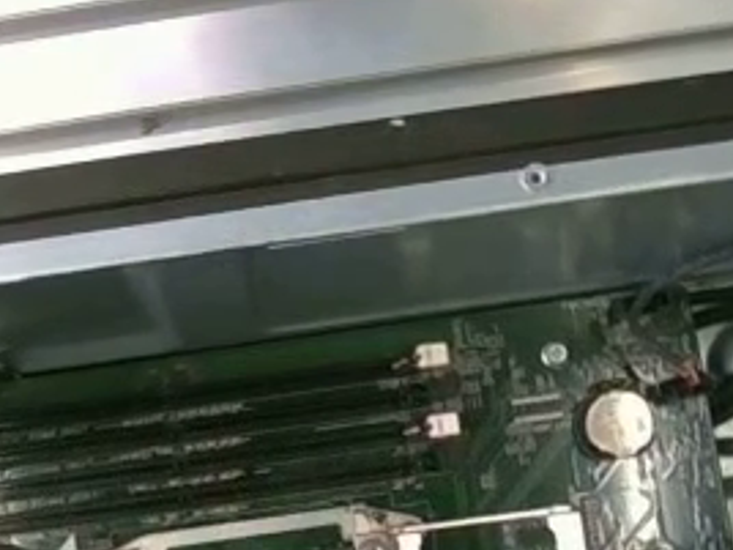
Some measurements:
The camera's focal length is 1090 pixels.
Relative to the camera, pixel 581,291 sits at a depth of 34.0 cm.
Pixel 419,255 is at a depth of 25.8 cm.
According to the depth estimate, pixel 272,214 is 18.7 cm from the camera.
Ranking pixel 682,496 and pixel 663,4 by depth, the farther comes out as pixel 663,4.
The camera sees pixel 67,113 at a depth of 36.5 cm.
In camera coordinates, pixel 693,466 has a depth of 33.6 cm.
